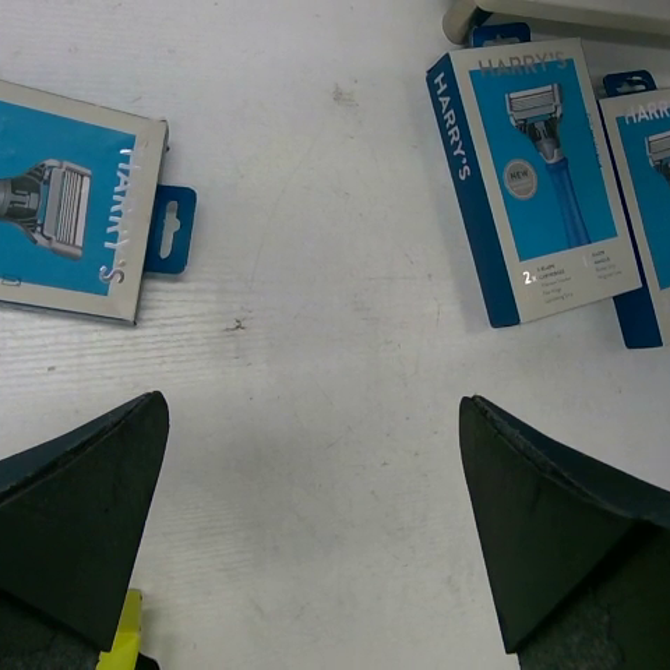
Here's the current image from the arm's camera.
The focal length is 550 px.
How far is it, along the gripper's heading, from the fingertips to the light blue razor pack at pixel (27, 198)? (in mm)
148mm
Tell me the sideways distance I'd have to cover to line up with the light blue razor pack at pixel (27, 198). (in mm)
left by 153mm
